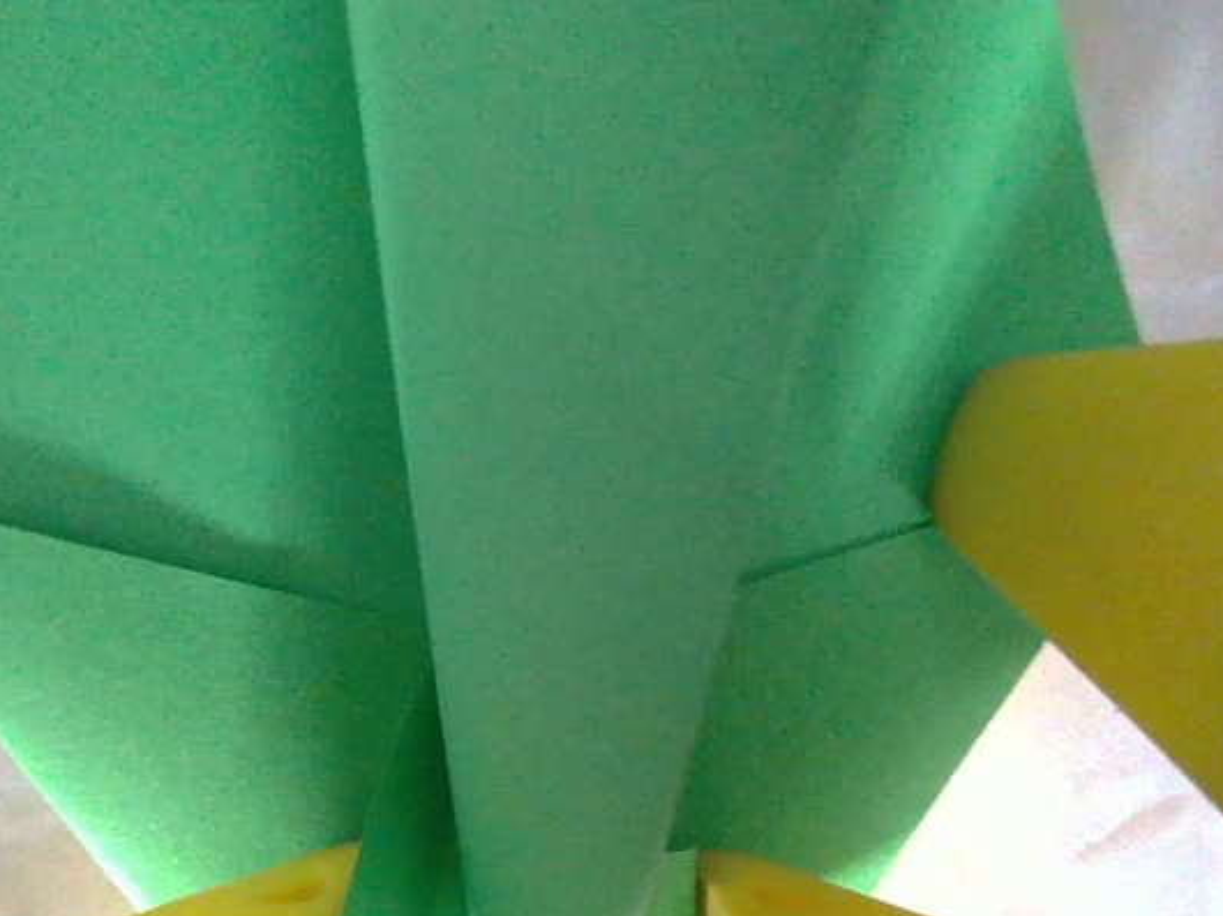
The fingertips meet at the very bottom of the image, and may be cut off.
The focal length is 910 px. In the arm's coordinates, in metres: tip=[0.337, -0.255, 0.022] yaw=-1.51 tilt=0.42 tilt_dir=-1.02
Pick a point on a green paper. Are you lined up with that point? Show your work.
Green paper: at (206, 721)
Spot straight below the gripper: (539, 892)
Offset right in the image ≈ -0.031 m
Offset up in the image ≈ 0.022 m
Image right, in the arm's axes = (cos(yaw), sin(yaw)) = (cos(-1.51), sin(-1.51)) = (0.061, -0.998)
Image up, in the arm's axes = (-sin(yaw), cos(yaw)) = (0.998, 0.061)
Move = offset right × image right + offset up × image up = -0.031 × (0.061, -0.998) + 0.022 × (0.998, 0.061) = (0.020, 0.032) m
Goal = tip + move = (0.337, -0.255) + (0.020, 0.032) = (0.357, -0.223) m
Distance to move = √(0.020² + 0.032²) = 0.038 m
Lined up (within 0.02 m)? 0.038 ≥ 0.02, so no
